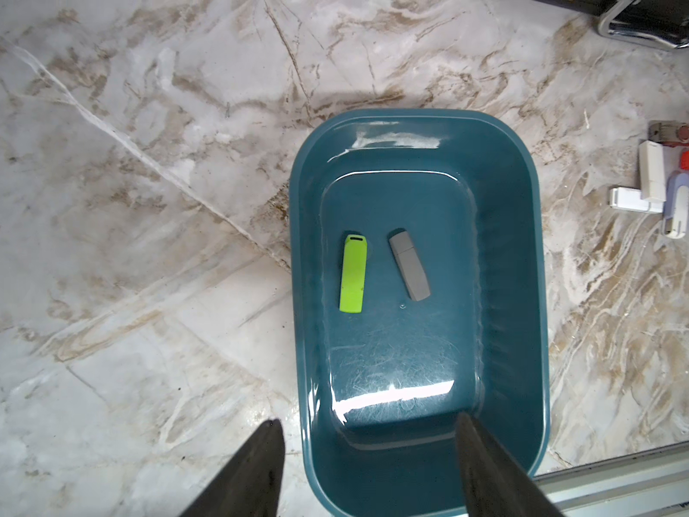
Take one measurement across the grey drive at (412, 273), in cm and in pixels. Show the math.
True size ≈ 5.5 cm
Edges: (397, 233), (423, 299)
Size in pixels = √((423 − 397)² + (299 − 233)²) = 71 px
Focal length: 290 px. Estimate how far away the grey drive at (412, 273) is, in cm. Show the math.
Depth = focal length × true size / size in pixels = 290 × 5.5 / 71 = 22.5 cm
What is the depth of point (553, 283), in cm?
26.8
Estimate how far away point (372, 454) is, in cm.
22.3
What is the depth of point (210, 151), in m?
0.22
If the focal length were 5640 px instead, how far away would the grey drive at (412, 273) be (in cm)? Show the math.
Depth = focal length × true size / size in pixels = 5640 × 5.5 / 71 = 436.9 cm
